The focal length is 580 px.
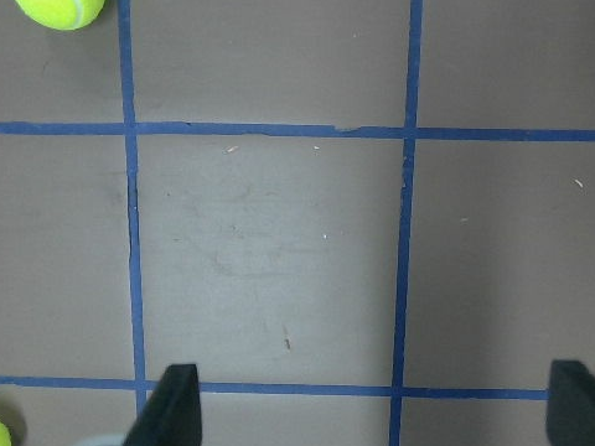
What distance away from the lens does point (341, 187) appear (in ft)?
1.650

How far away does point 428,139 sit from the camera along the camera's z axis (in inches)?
19.29

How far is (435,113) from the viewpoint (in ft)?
1.593

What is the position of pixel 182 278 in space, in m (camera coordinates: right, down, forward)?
(-0.103, 0.050, 0.528)

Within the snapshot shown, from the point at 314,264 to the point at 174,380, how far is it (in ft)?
1.267

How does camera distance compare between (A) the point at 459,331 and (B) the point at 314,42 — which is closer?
(B) the point at 314,42

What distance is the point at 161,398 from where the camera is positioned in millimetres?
126

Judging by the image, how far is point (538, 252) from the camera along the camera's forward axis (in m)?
0.501

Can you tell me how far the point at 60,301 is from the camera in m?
0.541

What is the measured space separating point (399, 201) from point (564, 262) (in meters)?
0.157

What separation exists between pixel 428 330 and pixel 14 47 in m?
0.433

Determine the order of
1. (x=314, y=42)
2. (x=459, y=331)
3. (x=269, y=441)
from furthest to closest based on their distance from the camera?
1. (x=269, y=441)
2. (x=459, y=331)
3. (x=314, y=42)

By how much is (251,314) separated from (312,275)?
6.7 cm

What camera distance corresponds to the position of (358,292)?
51.9cm

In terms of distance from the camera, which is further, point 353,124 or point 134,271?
point 134,271

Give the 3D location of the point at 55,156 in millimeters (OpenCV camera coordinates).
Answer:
(-210, -57, 516)

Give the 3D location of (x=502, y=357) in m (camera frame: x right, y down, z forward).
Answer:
(0.188, 0.124, 0.521)

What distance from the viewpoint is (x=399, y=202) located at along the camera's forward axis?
0.502 meters

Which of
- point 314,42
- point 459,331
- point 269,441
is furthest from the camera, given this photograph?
point 269,441

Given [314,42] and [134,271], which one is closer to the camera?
[314,42]

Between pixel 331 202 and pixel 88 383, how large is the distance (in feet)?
0.938

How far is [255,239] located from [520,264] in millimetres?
235

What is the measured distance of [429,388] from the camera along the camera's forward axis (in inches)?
20.91
